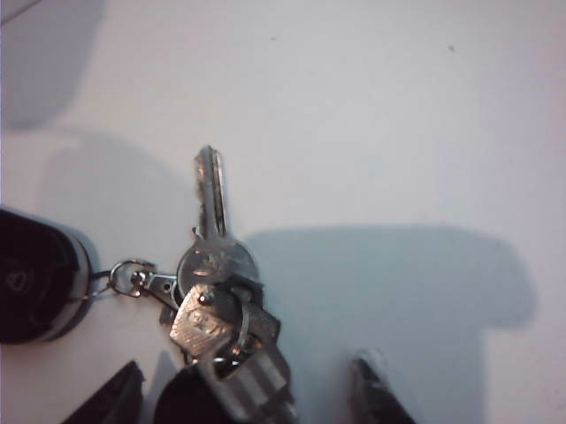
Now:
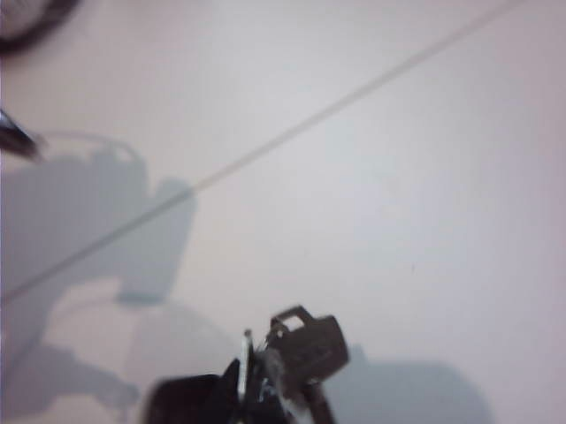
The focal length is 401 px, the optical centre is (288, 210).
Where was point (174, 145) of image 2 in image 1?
out of view
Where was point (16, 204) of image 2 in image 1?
out of view
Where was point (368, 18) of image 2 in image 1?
out of view
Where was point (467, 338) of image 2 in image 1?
[538, 149]
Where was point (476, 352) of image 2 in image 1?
[552, 170]
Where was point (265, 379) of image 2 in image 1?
on the gripper
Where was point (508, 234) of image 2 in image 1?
out of view
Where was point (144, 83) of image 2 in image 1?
out of view
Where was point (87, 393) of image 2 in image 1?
out of view
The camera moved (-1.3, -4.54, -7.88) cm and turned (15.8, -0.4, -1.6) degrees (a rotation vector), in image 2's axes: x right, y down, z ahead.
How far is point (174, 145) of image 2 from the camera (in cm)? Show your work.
In image 1: out of view, so can't triangulate
Estimated depth ≈ 29.4 cm
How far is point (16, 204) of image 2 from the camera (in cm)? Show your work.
In image 1: out of view, so can't triangulate
Estimated depth ≈ 29.0 cm
